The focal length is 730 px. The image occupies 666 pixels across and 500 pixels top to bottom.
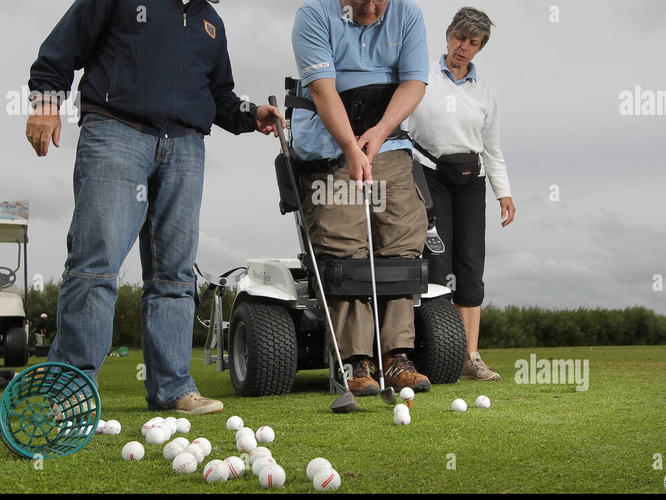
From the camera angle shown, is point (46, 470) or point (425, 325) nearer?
point (46, 470)

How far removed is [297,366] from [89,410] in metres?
1.75

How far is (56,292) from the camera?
507 inches

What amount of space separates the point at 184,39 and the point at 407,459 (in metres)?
2.01

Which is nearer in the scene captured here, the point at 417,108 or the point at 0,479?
the point at 0,479

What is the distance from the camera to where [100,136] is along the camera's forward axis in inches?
112

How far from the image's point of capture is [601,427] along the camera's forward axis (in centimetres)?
236

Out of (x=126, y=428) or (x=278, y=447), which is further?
(x=126, y=428)

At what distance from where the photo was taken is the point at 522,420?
2.55 metres

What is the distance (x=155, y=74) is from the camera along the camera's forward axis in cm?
295

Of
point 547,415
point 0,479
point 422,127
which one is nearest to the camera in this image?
point 0,479

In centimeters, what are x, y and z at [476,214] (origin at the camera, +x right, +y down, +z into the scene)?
(88, -22, 447)

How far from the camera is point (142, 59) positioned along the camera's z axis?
293 centimetres

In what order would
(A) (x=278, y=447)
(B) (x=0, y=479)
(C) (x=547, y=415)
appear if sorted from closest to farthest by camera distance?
1. (B) (x=0, y=479)
2. (A) (x=278, y=447)
3. (C) (x=547, y=415)

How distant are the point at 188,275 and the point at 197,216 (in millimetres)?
258

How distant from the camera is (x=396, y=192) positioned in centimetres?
351

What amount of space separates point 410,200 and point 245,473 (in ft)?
6.48

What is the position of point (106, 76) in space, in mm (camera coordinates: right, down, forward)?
(-904, -691, 2927)

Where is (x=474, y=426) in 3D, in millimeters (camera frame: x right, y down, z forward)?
(463, 577, 2413)

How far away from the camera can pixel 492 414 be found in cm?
269

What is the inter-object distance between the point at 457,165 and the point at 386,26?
45.0 inches

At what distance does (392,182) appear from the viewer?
3513 millimetres

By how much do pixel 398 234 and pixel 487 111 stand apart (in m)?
1.52
